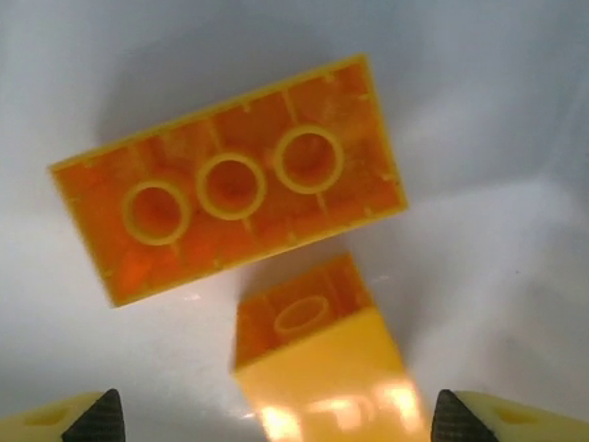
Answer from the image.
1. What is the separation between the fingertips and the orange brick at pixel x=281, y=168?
4.6 centimetres
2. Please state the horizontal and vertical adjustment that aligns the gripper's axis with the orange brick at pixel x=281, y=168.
right: 0.1 centimetres and up: 3.9 centimetres
